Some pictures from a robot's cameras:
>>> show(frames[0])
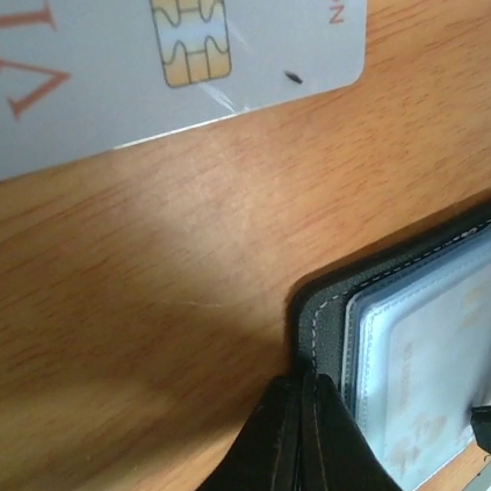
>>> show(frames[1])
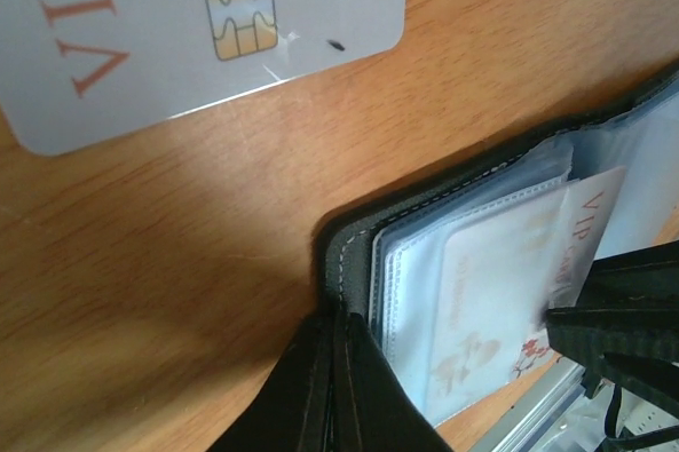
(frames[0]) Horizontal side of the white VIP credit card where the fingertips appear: right
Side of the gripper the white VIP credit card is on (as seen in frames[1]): left
